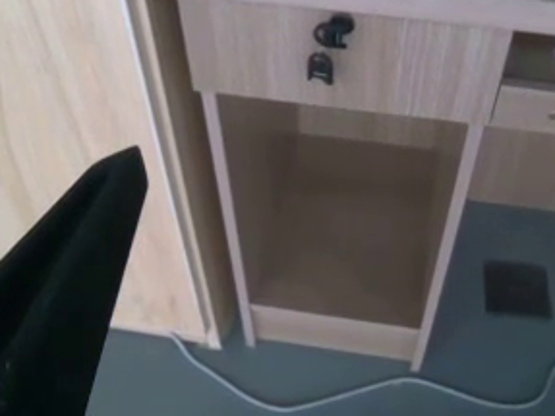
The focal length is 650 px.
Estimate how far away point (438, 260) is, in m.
0.81
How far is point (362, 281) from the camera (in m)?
0.98
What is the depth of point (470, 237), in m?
1.18
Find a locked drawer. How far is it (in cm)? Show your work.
Position in the image: (277, 53)
Edges: (187, 43), (500, 78)
Size in the image = √((500 − 187)² + (78 − 43)²) = 315 px
Actual size ≈ 28.3 cm
Depth = focal length × actual size ÷ size in the image = 650 × 28.3 ÷ 315 = 58.4 cm
